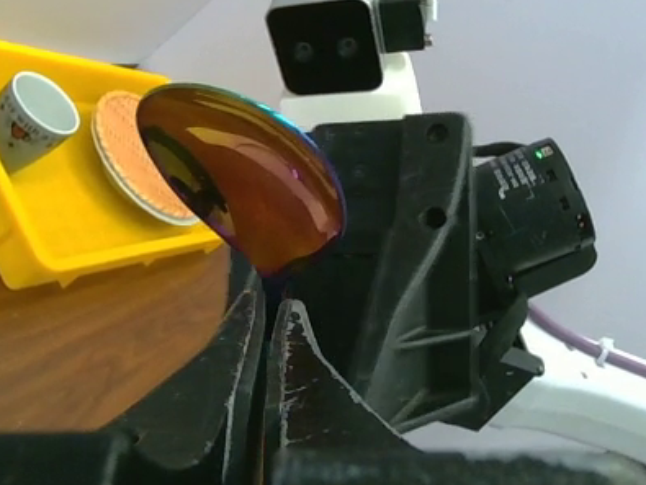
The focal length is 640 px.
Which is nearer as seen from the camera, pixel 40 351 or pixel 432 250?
pixel 432 250

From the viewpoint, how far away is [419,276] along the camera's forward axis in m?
0.192

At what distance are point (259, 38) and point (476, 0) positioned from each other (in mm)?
305

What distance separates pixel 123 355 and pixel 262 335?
52.8 centimetres

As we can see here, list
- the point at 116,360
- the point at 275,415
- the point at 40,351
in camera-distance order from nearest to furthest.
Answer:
the point at 275,415 → the point at 40,351 → the point at 116,360

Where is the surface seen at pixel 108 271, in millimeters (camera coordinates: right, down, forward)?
(-220, 30, 650)

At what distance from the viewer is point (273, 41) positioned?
24.9 centimetres

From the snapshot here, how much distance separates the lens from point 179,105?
0.394 ft

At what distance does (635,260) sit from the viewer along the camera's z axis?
2.607 feet

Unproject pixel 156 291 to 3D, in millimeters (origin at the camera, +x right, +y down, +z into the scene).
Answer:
(-182, 53, 696)

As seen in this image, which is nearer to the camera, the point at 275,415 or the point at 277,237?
the point at 275,415

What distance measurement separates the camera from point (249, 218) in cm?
13.4

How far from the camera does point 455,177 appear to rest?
0.689 feet

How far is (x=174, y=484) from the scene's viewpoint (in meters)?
0.044

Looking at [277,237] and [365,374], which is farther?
[365,374]

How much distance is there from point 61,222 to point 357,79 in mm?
459

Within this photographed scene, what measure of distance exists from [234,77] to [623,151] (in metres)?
0.533

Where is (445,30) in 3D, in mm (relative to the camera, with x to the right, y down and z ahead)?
(159, -277, 817)

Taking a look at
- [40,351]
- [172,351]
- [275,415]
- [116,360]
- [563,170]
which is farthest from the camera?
[172,351]

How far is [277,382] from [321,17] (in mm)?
179

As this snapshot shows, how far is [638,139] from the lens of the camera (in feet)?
2.528

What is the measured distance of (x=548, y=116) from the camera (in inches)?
31.40

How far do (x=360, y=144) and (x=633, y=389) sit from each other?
0.269m
